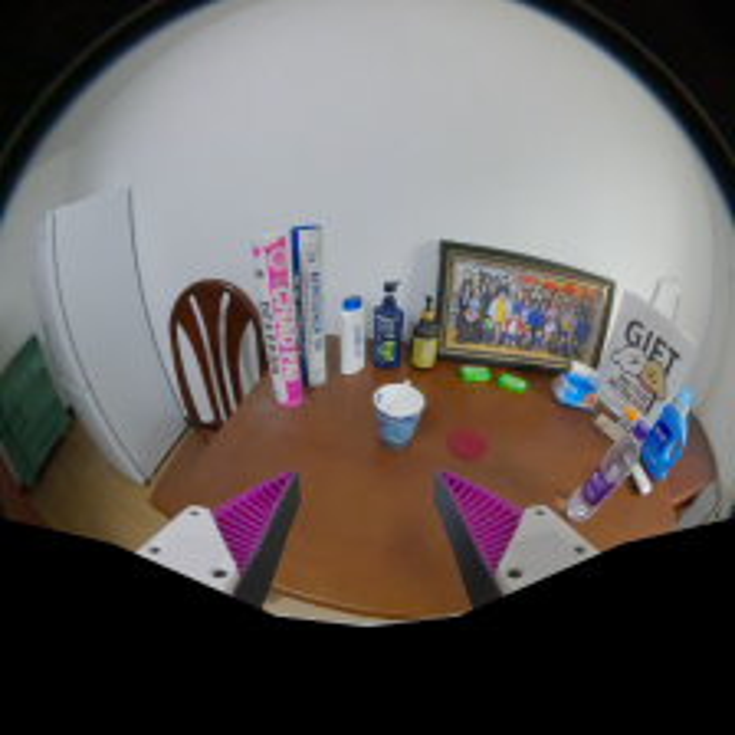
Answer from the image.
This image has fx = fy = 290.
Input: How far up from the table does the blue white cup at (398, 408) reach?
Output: Roughly 10.9cm.
